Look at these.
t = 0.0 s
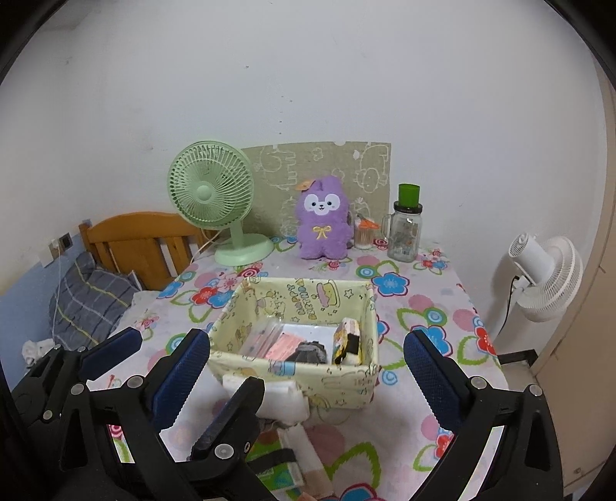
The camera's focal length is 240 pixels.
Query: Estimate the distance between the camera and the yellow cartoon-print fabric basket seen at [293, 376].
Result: 22.7cm.
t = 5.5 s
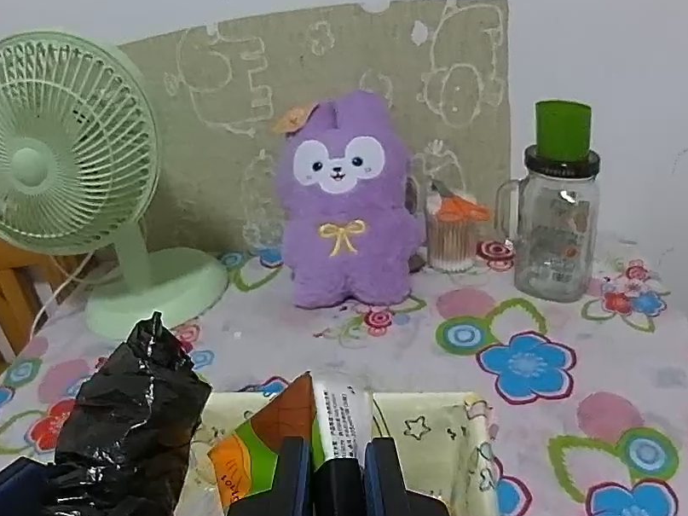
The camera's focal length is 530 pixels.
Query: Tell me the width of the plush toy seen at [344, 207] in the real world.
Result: 12.5cm.
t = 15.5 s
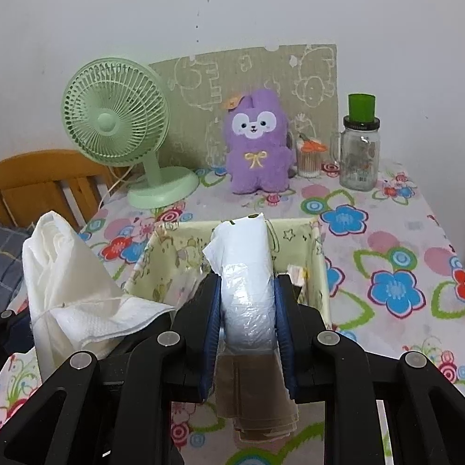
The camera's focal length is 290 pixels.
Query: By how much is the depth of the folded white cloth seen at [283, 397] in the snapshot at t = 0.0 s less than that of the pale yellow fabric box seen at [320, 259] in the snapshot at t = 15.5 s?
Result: 5.6cm.
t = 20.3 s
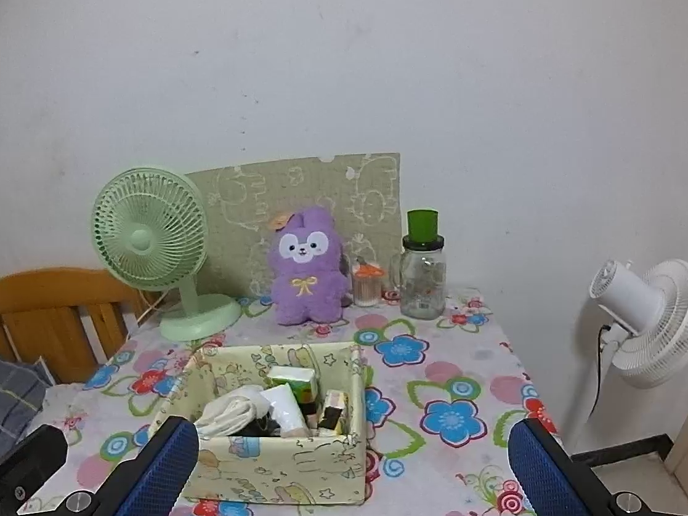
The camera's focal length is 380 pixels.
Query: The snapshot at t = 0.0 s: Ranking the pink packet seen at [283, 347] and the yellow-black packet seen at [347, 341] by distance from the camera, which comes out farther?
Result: The pink packet.
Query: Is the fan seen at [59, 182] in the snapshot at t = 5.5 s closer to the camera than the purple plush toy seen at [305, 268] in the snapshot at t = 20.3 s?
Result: Yes.
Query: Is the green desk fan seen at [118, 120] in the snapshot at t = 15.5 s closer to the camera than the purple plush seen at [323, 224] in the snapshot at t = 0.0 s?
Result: Yes.
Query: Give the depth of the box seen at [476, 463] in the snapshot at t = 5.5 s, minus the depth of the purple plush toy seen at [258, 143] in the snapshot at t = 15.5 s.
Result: -33.3cm.
